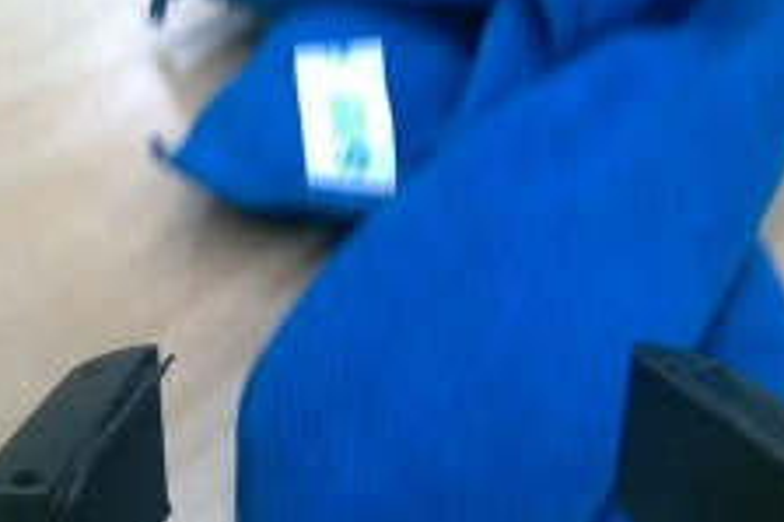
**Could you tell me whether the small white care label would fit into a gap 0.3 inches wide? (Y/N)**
N

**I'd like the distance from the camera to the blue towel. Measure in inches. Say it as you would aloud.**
seven inches

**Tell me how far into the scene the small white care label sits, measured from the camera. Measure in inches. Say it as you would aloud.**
seven inches

